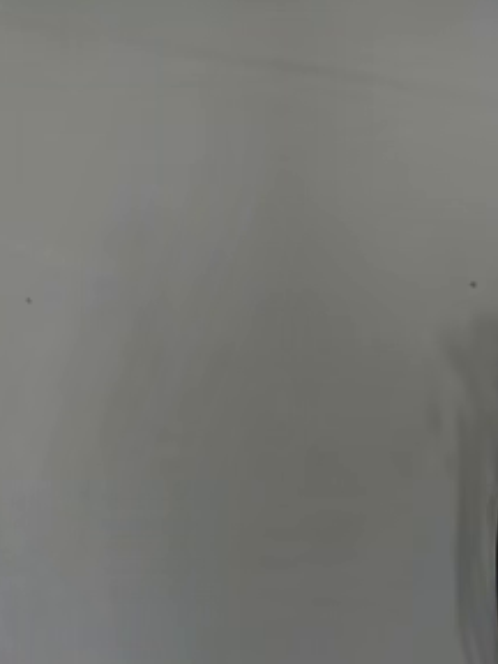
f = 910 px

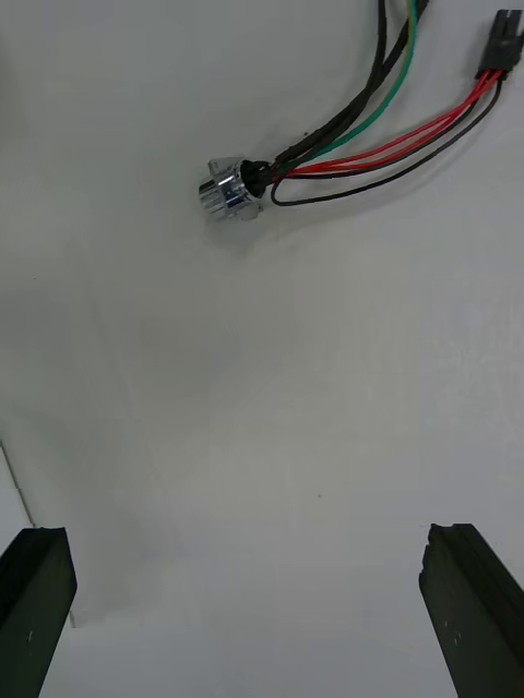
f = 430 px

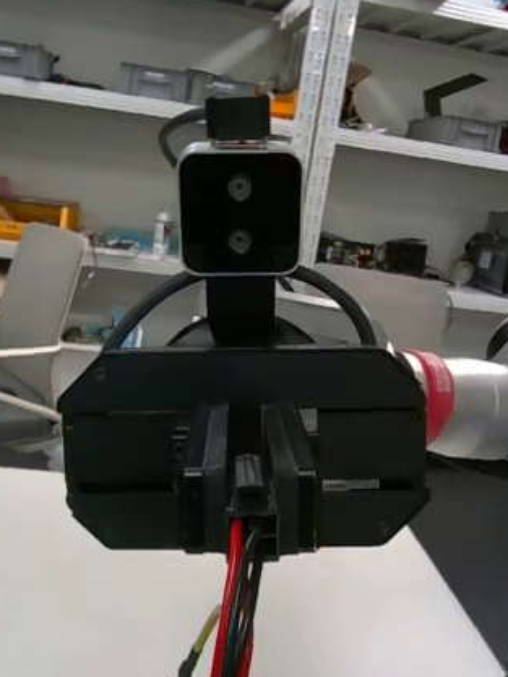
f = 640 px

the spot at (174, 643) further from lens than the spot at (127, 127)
No
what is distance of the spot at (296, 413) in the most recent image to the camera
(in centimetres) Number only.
18.9
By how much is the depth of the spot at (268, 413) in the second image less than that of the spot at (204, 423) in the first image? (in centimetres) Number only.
6.2
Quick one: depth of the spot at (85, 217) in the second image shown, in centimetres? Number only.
28.5
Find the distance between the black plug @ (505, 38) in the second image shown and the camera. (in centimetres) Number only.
19.9
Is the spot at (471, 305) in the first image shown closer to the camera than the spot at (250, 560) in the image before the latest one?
No
